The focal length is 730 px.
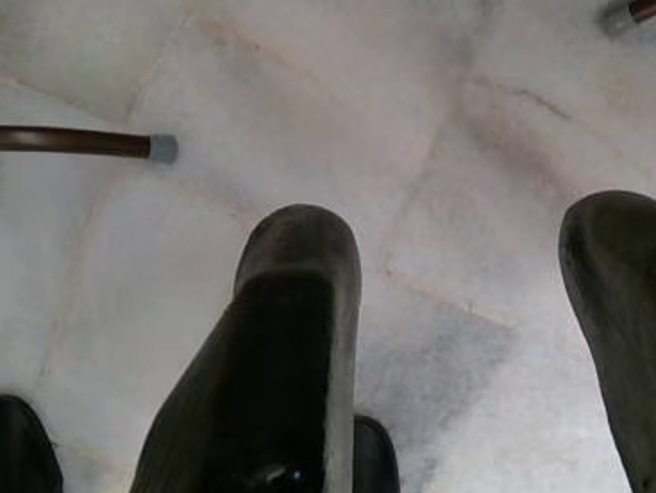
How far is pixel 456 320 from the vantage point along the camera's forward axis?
25.32 inches

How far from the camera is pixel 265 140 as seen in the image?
2.207 feet

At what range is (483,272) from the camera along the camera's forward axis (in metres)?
0.643

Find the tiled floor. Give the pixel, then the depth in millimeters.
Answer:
(397, 58), 663 millimeters

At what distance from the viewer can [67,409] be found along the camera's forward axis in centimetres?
67.8

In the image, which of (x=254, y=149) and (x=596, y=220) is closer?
(x=596, y=220)

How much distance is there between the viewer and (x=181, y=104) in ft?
2.246

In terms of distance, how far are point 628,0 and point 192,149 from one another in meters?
0.431

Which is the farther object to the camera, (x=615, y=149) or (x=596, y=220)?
(x=615, y=149)

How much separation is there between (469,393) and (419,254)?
0.430ft

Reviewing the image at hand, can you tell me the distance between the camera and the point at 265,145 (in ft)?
2.207

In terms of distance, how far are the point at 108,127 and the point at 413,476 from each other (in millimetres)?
427

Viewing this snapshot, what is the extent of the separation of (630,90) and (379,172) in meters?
0.243

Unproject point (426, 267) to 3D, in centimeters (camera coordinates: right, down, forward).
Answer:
(9.0, 1.9, 64.9)

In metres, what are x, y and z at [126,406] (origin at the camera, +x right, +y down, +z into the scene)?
(-0.181, 0.144, 0.672)

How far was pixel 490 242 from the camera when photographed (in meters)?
0.644

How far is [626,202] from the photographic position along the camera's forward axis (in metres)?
0.093
